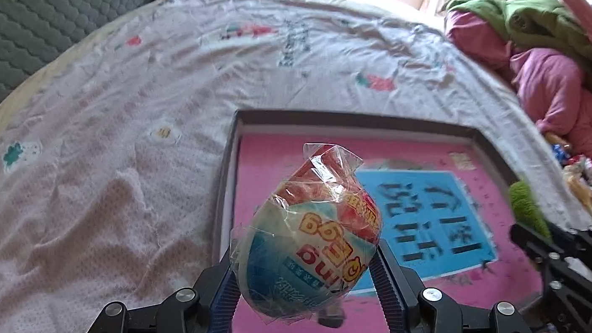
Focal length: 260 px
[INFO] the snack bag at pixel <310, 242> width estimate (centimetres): 4.3
